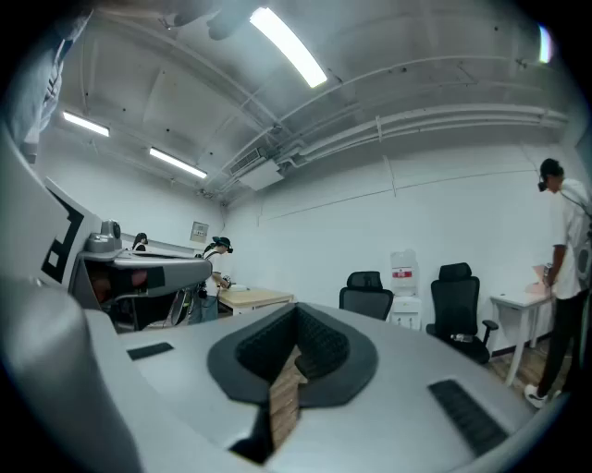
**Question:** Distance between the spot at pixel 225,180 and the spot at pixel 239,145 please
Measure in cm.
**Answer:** Just about 103.8 centimetres.

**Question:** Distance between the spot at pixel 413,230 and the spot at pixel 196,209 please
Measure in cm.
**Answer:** Just about 440.6 centimetres.

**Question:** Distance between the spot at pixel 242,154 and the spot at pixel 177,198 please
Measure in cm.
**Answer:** Just about 206.2 centimetres.

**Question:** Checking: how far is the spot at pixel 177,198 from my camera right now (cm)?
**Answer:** It's roughly 276.8 centimetres from the lens.

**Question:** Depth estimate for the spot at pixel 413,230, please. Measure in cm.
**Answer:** The camera is 127.1 centimetres from the spot at pixel 413,230.

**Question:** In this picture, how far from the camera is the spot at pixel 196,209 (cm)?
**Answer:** Roughly 318.0 centimetres.

